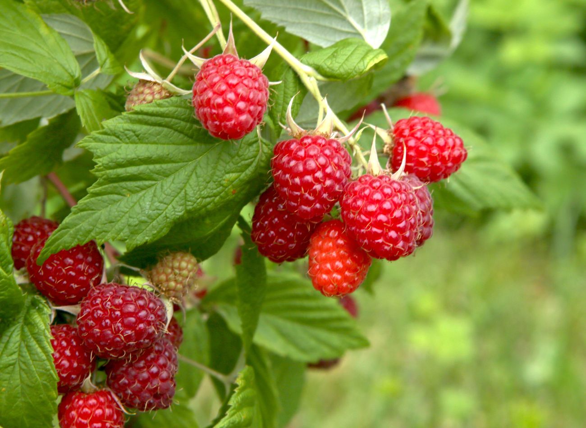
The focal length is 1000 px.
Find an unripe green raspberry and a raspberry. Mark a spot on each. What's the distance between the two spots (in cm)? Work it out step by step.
Unripe green raspberry: at (175, 274), depth ≈ 24.7 cm
Raspberry: at (121, 320), depth ≈ 23.3 cm
Difference in the image plane ≈ 1.5 cm
Depth difference = 24.7 − 23.3 = 1.4 cm
Distance = √(difference in the image plane² + depth difference²) = √(1.5² + 1.4²) = 2.1 cm
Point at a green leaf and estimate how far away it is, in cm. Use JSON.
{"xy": [160, 176], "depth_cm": 23.9}
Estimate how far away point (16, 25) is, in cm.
25.0
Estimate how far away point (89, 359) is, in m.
0.241
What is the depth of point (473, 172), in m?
0.326
